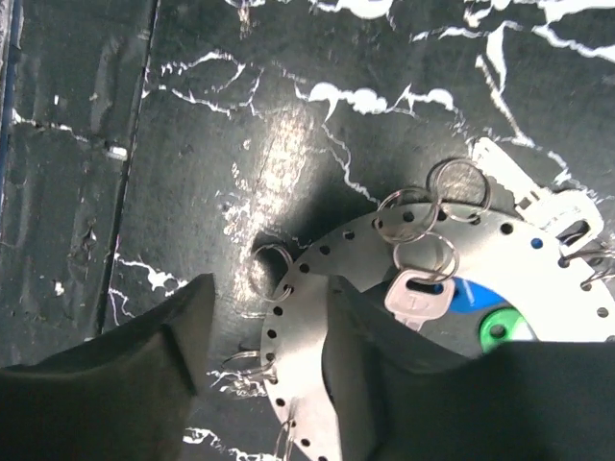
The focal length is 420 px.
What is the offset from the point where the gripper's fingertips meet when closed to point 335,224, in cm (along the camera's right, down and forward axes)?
(2.5, -2.2, 1.9)

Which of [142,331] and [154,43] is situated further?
[154,43]

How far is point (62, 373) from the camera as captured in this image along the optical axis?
0.199 ft

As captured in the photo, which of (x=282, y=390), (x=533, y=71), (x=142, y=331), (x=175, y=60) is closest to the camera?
(x=142, y=331)

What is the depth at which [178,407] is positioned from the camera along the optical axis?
0.096 meters

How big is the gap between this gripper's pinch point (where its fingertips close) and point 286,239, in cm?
2.9

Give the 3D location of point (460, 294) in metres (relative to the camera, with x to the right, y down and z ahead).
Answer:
(0.058, 0.025, 0.161)

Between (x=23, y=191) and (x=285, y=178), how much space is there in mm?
128

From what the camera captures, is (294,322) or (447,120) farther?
(294,322)

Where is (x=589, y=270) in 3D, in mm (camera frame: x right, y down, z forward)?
(100, 14, 151)

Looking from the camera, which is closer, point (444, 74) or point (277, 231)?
point (444, 74)

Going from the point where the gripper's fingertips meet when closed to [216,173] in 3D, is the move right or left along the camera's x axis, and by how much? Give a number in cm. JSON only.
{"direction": "left", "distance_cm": 2.4}

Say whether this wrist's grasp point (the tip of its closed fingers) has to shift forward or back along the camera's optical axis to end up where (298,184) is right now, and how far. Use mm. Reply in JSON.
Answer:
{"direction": "forward", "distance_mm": 19}

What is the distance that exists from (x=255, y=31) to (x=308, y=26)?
0.82 inches

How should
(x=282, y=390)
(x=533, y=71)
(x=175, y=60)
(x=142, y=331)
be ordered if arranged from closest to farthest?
(x=142, y=331) → (x=533, y=71) → (x=175, y=60) → (x=282, y=390)

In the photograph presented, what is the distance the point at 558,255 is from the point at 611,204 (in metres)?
0.025

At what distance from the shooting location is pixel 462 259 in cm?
16.0

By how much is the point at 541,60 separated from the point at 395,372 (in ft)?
0.437

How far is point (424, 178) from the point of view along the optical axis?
6.24 inches

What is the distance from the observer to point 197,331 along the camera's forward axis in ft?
0.388

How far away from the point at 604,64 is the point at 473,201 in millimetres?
60

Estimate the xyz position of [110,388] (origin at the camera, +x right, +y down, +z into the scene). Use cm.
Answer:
(-2.9, 2.3, 5.9)

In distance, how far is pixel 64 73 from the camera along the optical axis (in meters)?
0.177

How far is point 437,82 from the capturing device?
15.1cm

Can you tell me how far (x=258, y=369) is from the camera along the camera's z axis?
7.37 inches

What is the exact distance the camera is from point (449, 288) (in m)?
0.158

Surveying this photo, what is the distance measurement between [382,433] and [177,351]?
2.04 inches
